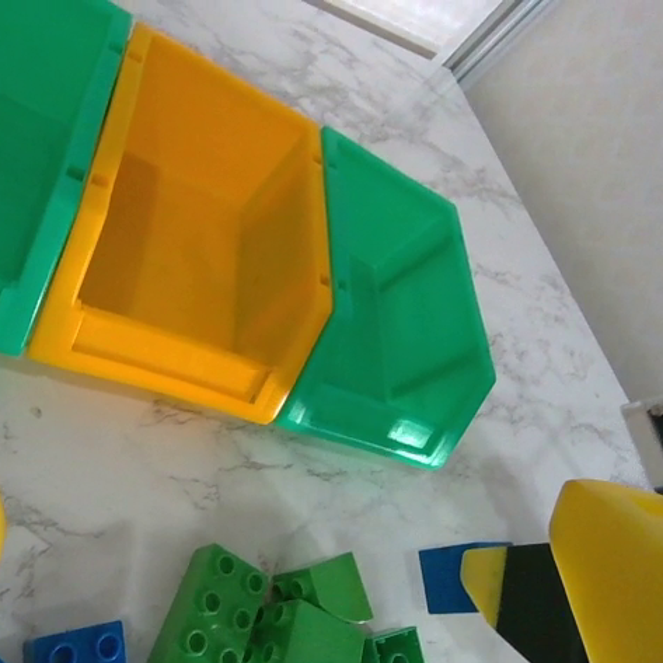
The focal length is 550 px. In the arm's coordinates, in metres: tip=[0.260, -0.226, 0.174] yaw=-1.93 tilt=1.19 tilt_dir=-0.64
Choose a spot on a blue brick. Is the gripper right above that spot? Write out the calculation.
Blue brick: pixel (77, 649)
Where the gripper would land: (36, 604)
Gap right in the picture ≈ 0.012 m
Gap up in the picture ≈ -0.016 m
Picture right, in the arm's axes = (cos(yaw), sin(yaw)) = (cos(-1.93), sin(-1.93)) = (-0.352, -0.936)
Picture up, in the arm's axes = (-sin(yaw), cos(yaw)) = (0.936, -0.352)
Move = gap right · picture right + gap up · picture up = 0.012 · (-0.352, -0.936) + (-0.016) · (0.936, -0.352) = (-0.019, -0.006) m
Goal = tip + move = (0.260, -0.226) + (-0.019, -0.006) = (0.241, -0.232) m
Distance to move = √((-0.019)² + (-0.006)²) = 0.01992 m
Lined up (within 0.02 m)? 0.01992 < 0.02, so yes
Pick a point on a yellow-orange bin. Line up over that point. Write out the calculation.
Yellow-orange bin: pixel (189, 238)
Where the gripper would land: (36, 604)
Gap right in the picture ≈ 0.040 m
Gap up in the picture ≈ 0.206 m
Picture right, in the arm's axes = (cos(yaw), sin(yaw)) = (cos(-1.93), sin(-1.93)) = (-0.352, -0.936)
Picture up, in the arm's axes = (-sin(yaw), cos(yaw)) = (0.936, -0.352)
Move = gap right · picture right + gap up · picture up = 0.040 · (-0.352, -0.936) + 0.206 · (0.936, -0.352) = (0.179, -0.110) m
Goal = tip + move = (0.260, -0.226) + (0.179, -0.110) = (0.439, -0.336) m
Distance to move = √(0.179² + (-0.110)²) = 0.210 m
Lined up before the move (within 0.02 m)? 0.210 ≥ 0.02, so no
